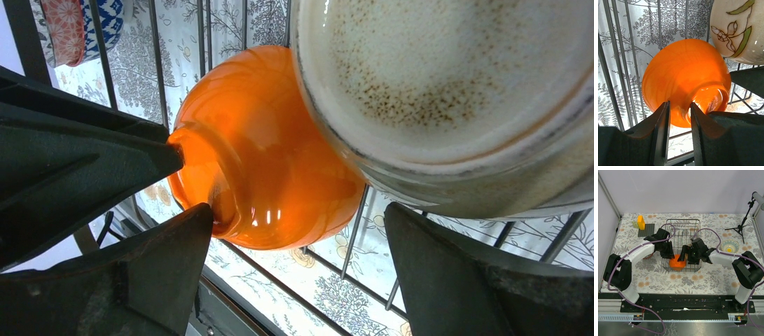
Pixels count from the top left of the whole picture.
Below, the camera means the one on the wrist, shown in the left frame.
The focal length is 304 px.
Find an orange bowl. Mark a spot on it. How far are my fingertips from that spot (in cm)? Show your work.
Where the fingertips would meet: pixel (298, 208), depth ~ 14.9 cm
Orange bowl: pixel (267, 161), depth ~ 12.6 cm
Ahead = object depth - fingertip depth = 12.6 - 14.9 = -2.3 cm
Right of the fingertips ~ -1.3 cm
Down from the fingertips ~ -2.2 cm
Total distance = sqrt(ahead**2 + right**2 + down**2) = sqrt((-2.3)**2 + (-1.3)**2 + (-2.2)**2) = 3.4 cm
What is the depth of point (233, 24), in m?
0.203
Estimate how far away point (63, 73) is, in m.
0.454
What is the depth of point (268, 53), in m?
0.146
